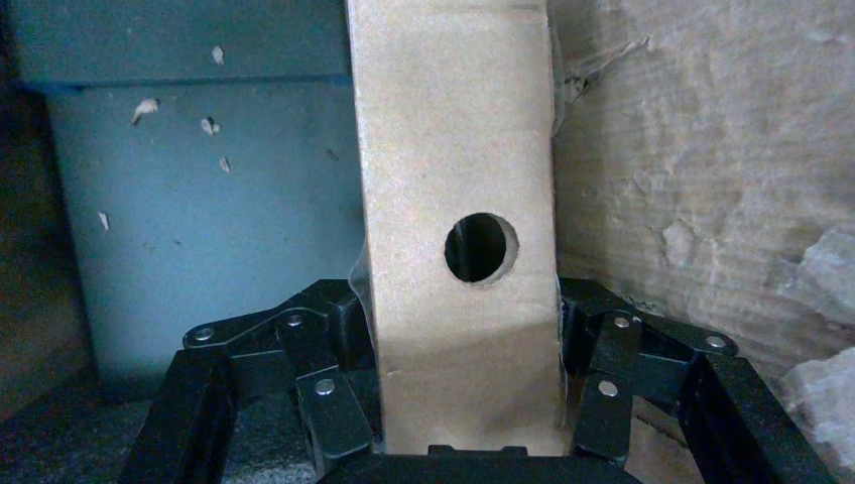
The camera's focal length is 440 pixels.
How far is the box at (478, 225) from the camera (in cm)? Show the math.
Real span ≈ 5.2 cm
Edges: (366, 233), (554, 221)
Apparent span = √((554 − 366)² + (233 − 221)²) = 188 px
Distance = focal length × real span / apparent span = 440 × 5.2 / 188 = 12.2 cm
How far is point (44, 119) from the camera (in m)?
0.228
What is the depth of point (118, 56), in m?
0.219
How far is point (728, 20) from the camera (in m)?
0.092
